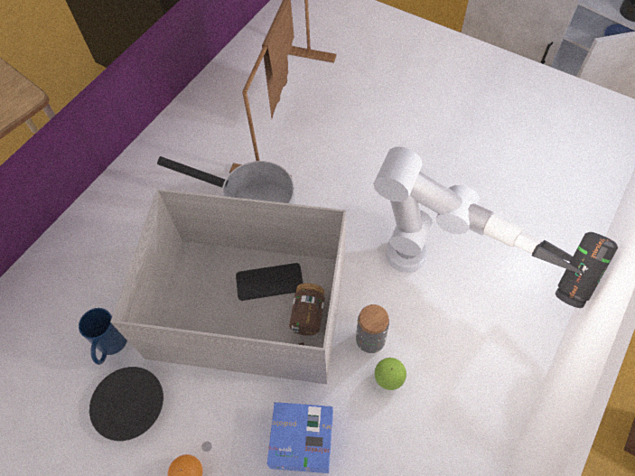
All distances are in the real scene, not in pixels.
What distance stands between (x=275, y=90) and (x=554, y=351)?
916 mm

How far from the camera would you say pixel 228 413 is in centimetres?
119.8

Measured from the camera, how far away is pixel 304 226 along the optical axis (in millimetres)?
1249

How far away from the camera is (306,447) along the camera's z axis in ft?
3.617

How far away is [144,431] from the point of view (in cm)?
116.8

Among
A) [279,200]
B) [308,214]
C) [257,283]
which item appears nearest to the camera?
[308,214]

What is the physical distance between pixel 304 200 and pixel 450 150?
41.2cm

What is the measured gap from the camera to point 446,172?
1484mm

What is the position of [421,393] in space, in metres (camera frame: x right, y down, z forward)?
(0.218, 0.326, 1.206)

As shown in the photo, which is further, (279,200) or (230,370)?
(279,200)

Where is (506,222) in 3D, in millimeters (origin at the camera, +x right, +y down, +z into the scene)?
(387, -32, 1176)

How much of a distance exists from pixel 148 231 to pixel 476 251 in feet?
2.454

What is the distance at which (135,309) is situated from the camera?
1.164m

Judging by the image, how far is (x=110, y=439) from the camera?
45.75 inches

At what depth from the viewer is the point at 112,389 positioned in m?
1.222

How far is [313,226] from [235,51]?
0.755m

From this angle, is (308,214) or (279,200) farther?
(279,200)
